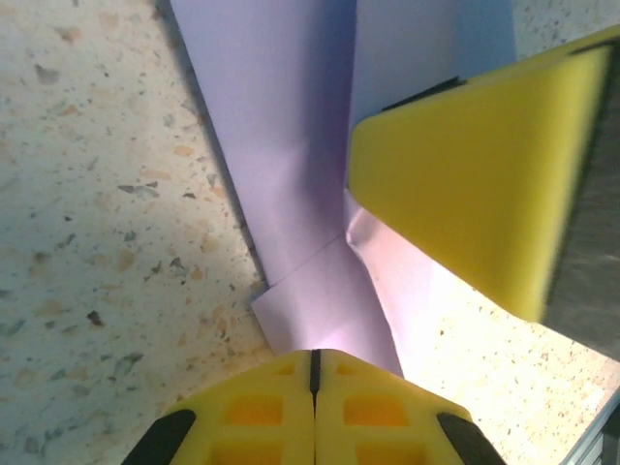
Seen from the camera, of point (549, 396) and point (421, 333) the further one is point (549, 396).
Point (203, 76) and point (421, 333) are 4.0 in apart.
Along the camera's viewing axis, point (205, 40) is 2.8 in out.
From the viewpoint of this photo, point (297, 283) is 3.7 in away.
